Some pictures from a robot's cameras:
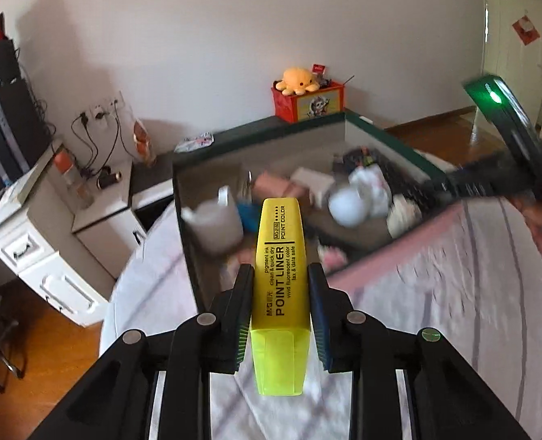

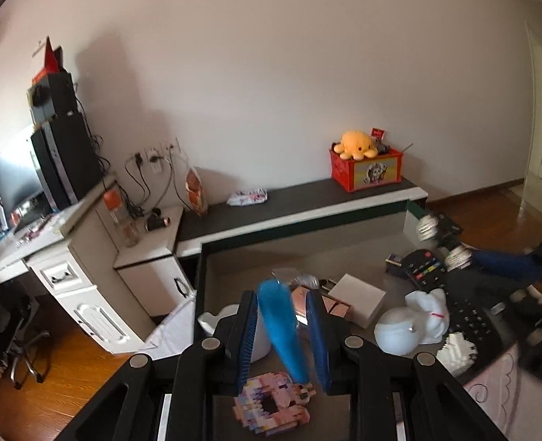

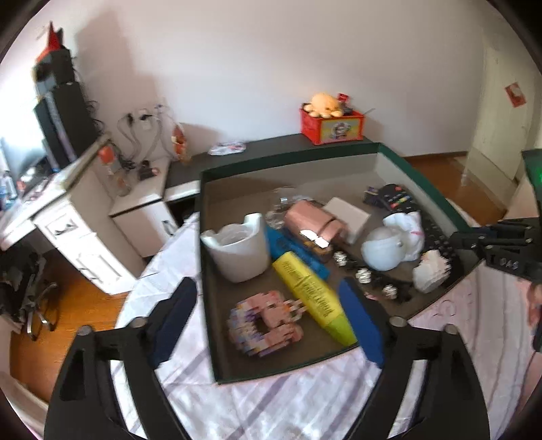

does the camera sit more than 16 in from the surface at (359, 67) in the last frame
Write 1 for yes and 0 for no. 1
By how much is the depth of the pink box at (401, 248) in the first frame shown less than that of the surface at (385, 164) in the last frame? 3 in
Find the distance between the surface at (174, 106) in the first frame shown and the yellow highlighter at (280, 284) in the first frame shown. 46 in
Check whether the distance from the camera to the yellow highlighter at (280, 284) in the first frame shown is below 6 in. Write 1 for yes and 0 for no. 1
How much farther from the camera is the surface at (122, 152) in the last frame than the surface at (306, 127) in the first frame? 23 in
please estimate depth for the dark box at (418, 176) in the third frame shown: 9 in
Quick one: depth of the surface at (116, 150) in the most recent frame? 35 in
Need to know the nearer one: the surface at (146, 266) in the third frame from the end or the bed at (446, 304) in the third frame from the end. the bed at (446, 304) in the third frame from the end
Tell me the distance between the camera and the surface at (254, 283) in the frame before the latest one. 11 in
